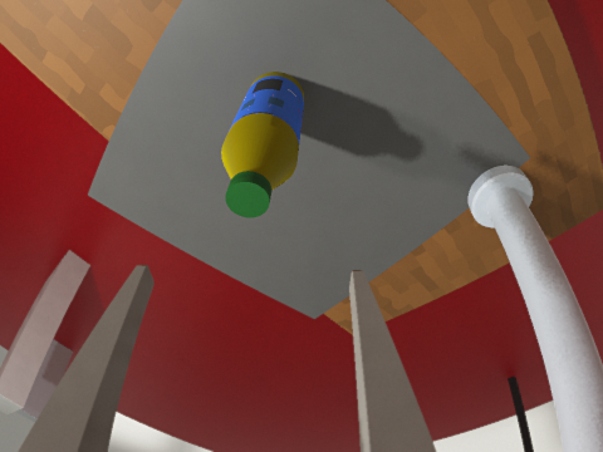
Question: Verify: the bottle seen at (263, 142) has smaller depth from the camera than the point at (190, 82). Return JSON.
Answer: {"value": true}

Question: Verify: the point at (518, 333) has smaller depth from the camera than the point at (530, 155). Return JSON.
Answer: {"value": false}

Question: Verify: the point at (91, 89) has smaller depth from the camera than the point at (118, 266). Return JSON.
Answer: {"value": true}

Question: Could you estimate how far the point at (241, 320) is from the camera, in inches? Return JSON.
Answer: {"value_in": 88.7}

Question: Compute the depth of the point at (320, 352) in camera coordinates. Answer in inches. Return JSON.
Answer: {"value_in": 96.8}

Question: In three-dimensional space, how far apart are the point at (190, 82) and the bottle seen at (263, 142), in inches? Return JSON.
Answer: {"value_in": 6.9}

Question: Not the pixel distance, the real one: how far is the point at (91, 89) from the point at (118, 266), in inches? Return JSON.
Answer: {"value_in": 72.8}

